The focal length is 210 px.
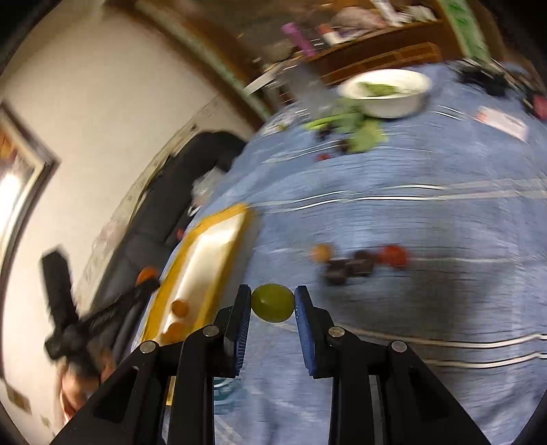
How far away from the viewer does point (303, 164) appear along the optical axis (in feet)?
1.133

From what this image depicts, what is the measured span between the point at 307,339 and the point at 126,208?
4.612ft

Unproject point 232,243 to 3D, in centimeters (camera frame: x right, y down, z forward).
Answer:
(-4.9, 0.9, 26.8)

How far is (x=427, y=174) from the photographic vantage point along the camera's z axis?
0.176 metres

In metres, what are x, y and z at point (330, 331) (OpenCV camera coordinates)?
(0.025, 0.038, 0.076)

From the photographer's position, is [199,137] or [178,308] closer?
[178,308]

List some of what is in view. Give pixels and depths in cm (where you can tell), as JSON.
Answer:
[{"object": "tray", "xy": [209, 223], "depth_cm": 37.6}, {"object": "tan fruit", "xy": [322, 253], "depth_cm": 20.1}, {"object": "red fruit", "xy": [393, 256], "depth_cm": 15.3}, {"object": "small green fruit", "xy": [272, 303], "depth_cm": 11.1}, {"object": "paper card", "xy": [503, 120]}, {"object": "white bowl", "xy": [388, 92]}]

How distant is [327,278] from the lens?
0.182 m

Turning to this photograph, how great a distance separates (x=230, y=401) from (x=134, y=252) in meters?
1.055

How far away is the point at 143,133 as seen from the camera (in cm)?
114.2

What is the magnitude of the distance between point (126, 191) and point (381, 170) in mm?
1403

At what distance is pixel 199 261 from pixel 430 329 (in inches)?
15.01

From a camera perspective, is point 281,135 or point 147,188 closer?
point 281,135

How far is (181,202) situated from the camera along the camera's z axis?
44.66 inches

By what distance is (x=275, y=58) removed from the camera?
0.991 metres

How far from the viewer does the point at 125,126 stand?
3.434 ft

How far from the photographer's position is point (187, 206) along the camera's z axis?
1.142m

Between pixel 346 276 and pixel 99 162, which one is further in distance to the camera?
pixel 99 162
